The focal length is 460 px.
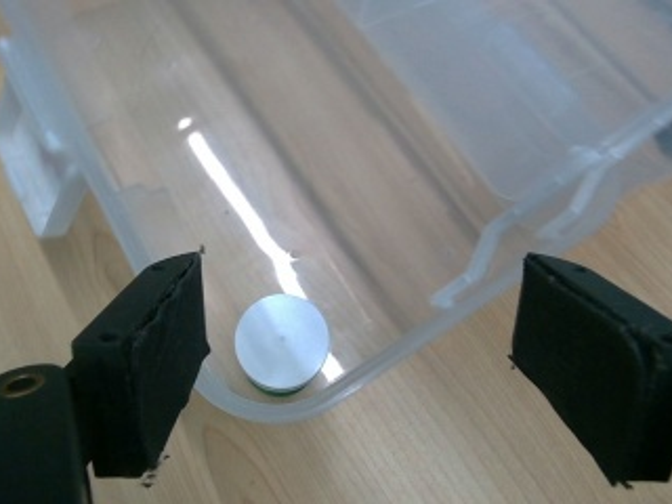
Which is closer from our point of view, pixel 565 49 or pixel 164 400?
pixel 164 400

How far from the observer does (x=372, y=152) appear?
0.991 feet

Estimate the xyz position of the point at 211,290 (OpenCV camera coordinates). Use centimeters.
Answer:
(-6.9, 2.1, 25.1)

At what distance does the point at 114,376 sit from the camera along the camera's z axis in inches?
2.53

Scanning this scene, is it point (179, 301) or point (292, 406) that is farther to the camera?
point (292, 406)

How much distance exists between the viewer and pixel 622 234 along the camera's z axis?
0.306 m

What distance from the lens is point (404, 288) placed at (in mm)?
268

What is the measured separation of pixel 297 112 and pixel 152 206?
0.374 feet

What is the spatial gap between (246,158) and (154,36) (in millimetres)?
120

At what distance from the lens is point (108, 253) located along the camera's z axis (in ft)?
0.823

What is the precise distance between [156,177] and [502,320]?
0.732 feet

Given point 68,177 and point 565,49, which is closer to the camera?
point 68,177

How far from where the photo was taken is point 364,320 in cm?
25.7

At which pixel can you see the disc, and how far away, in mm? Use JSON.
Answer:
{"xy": [282, 343], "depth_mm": 228}

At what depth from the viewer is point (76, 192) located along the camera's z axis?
0.602 ft

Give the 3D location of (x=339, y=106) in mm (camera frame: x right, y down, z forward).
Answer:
(2, -100, 313)

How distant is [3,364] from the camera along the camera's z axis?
22.2 cm

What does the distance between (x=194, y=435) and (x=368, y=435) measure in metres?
0.088
